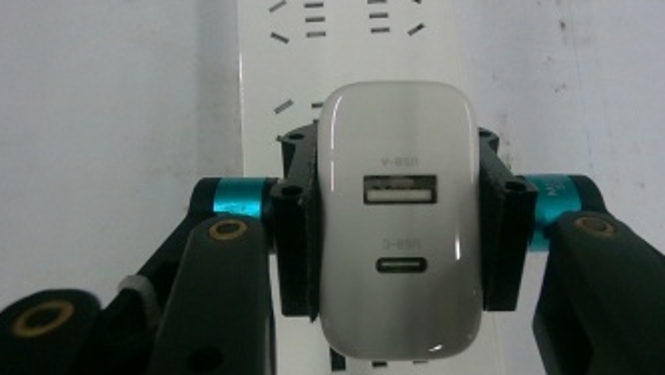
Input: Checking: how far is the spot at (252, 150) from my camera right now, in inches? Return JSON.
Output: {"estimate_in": 6.3}
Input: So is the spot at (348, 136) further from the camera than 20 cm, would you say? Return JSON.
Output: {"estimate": false}
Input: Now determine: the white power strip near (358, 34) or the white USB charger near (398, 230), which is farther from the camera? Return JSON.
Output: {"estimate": "white power strip"}
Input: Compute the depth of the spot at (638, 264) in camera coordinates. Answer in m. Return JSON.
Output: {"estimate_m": 0.064}
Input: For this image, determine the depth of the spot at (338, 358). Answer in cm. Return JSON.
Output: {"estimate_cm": 14.9}
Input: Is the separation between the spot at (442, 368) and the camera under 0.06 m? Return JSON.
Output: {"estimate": false}
